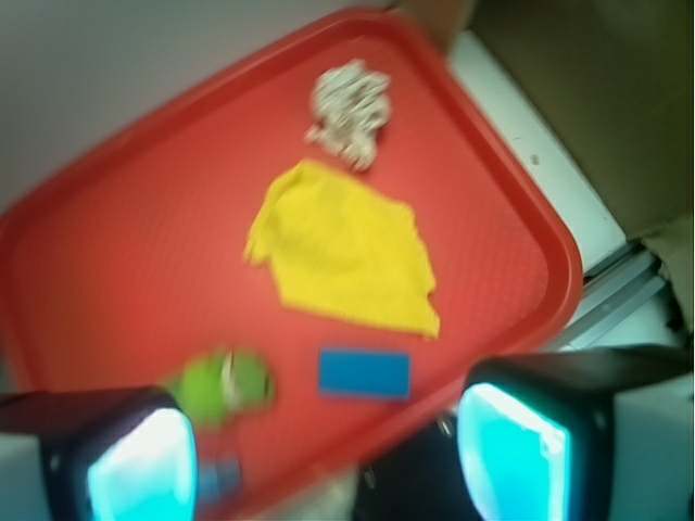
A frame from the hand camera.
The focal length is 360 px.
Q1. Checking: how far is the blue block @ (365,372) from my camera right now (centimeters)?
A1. 26.4

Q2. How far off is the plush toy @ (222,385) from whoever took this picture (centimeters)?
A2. 25.6

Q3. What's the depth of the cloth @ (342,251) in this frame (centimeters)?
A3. 28.1

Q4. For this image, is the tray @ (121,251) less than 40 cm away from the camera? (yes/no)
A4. Yes.

